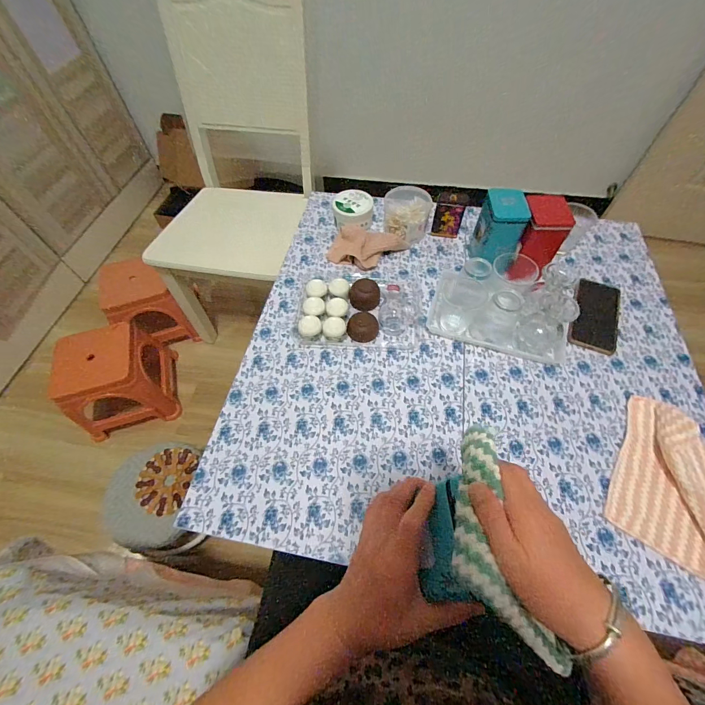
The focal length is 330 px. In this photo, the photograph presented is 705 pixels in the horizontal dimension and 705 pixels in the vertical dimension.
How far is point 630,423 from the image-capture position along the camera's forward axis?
0.528 meters

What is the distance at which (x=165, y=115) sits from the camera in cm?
167.6

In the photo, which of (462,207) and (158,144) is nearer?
(462,207)

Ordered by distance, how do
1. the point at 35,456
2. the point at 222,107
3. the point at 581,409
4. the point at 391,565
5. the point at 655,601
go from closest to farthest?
the point at 391,565
the point at 655,601
the point at 581,409
the point at 222,107
the point at 35,456

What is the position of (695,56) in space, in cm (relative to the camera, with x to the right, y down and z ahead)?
(137.0, -118.3, 132.5)

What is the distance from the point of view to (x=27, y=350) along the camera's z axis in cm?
120.8

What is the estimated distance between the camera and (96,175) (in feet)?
4.719

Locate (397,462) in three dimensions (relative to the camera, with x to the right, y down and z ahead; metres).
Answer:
(0.069, 0.166, 0.502)

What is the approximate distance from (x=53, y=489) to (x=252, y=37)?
154.3 centimetres

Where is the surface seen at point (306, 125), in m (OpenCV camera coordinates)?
(-0.136, -0.670, 0.981)

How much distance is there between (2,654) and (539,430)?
792mm

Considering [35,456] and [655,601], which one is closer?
[655,601]

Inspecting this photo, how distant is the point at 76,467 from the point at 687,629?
156.4cm

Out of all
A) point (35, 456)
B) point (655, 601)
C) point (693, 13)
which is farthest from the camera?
point (693, 13)

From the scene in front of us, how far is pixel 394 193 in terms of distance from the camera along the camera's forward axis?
30.25 inches

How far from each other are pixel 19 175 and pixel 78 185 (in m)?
0.213

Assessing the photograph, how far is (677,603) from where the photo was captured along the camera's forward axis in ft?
1.351

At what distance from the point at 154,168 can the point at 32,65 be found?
533 millimetres

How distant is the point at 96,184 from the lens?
1.441 metres

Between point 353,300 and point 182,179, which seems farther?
point 182,179

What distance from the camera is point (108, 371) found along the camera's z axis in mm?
976

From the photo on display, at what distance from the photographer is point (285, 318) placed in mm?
647

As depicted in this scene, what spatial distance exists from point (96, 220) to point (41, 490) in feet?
3.604
